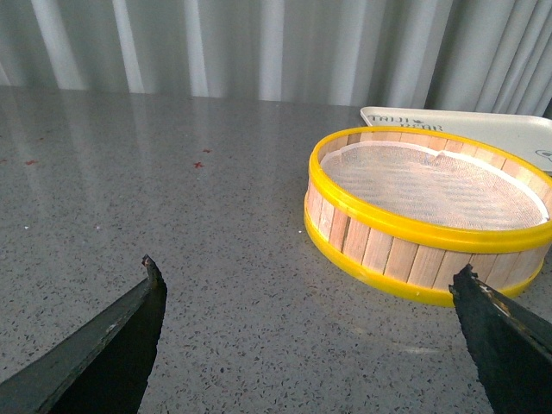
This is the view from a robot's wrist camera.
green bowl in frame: False.
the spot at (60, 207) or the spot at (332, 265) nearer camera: spot at (332, 265)
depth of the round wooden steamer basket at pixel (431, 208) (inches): 12.9
